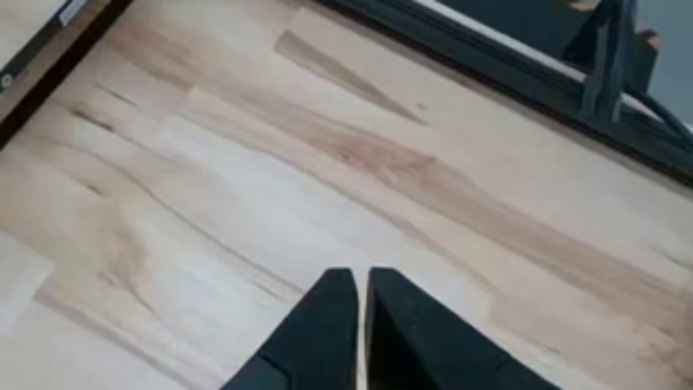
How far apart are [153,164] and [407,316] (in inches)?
12.55

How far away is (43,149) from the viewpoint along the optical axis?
374 mm

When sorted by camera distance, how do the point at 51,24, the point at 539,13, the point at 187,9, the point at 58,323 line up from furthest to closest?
the point at 539,13 > the point at 187,9 > the point at 51,24 > the point at 58,323

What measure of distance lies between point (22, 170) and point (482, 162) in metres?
0.263

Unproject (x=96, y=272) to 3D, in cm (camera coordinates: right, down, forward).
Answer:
(-13.0, 4.0, 35.0)

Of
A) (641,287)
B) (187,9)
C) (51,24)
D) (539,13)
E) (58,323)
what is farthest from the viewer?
(539,13)

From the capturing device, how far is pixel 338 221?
0.383m

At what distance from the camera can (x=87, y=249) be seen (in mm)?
355

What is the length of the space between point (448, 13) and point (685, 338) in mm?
236

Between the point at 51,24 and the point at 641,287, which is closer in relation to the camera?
the point at 51,24

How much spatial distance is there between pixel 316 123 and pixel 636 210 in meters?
0.196

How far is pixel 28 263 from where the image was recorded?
0.346 meters

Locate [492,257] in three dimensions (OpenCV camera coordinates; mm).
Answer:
(81, 35, 389)

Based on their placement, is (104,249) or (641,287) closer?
(104,249)

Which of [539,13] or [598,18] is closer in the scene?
[598,18]

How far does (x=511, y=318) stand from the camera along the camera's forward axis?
1.233 ft

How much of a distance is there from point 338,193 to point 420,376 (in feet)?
1.042

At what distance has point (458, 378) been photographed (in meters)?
0.070

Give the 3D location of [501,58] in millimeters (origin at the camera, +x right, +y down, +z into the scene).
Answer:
(96, -85, 431)

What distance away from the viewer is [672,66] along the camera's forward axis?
161.8cm

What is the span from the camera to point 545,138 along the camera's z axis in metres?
0.428

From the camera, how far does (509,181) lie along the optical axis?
1.351 ft

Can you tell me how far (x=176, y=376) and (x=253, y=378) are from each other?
0.286 meters
